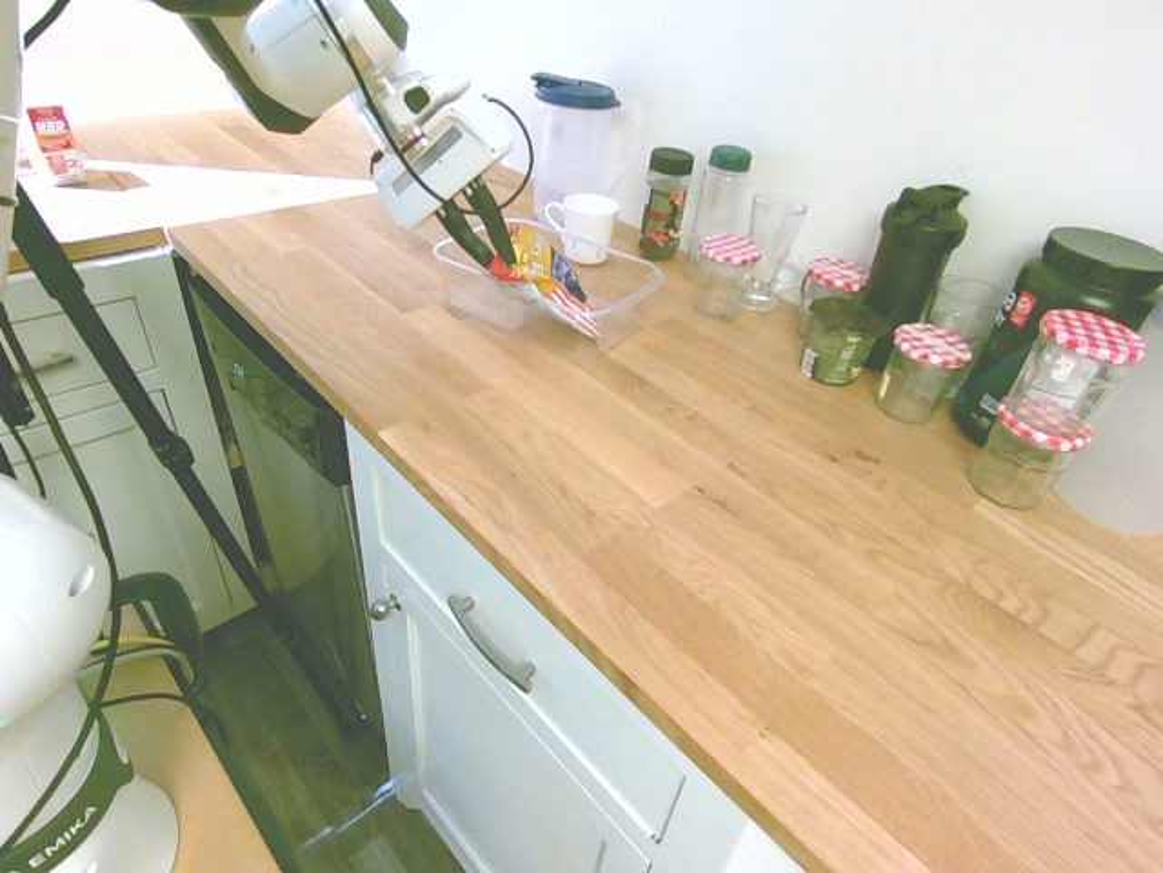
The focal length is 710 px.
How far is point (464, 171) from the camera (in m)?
0.777
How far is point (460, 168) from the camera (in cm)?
77.6
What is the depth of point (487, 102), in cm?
74.7
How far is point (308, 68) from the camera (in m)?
0.657
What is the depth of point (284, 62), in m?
0.650
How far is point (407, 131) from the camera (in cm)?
77.2
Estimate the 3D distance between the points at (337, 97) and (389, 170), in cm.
13.4
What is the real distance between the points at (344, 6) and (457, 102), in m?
0.130
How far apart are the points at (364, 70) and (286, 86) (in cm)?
7.6
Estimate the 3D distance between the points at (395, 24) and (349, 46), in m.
0.049
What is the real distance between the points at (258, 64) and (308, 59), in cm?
5.2
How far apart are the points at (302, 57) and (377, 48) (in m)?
0.069
